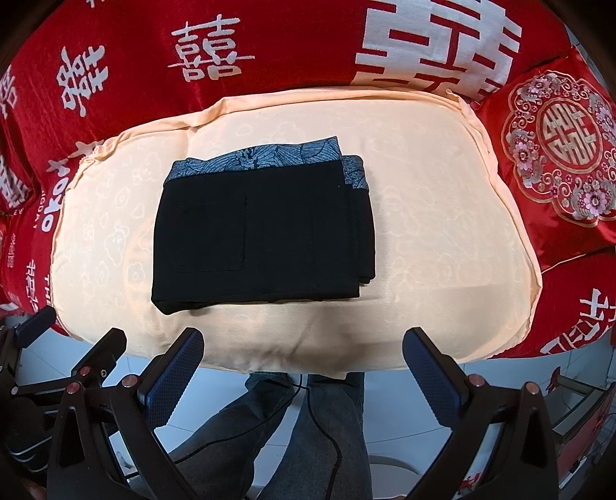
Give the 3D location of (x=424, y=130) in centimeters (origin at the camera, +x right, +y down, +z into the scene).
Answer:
(22.5, -24.2, 34.5)

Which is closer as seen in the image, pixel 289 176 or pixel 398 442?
pixel 289 176

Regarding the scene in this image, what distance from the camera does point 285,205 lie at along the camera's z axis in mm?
262

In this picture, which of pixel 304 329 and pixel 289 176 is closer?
pixel 289 176

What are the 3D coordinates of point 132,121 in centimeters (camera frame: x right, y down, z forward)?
(-40.5, -33.4, 38.0)

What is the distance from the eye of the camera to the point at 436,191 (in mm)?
320

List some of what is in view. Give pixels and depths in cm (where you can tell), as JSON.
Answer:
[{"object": "red embroidered pillow", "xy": [558, 154]}, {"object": "cushion", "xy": [443, 239], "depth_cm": 30.7}]

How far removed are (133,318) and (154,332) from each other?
0.168 ft

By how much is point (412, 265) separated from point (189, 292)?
29.5cm

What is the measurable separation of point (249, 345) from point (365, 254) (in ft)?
0.70

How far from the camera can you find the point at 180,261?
10.49 inches

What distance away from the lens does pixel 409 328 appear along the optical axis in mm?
304

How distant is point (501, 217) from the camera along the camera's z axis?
0.983 ft

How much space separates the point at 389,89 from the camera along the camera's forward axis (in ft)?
1.18

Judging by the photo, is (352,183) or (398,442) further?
(398,442)

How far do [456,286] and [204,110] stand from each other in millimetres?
567

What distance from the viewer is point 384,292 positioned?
0.31 m

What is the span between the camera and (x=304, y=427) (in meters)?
0.36
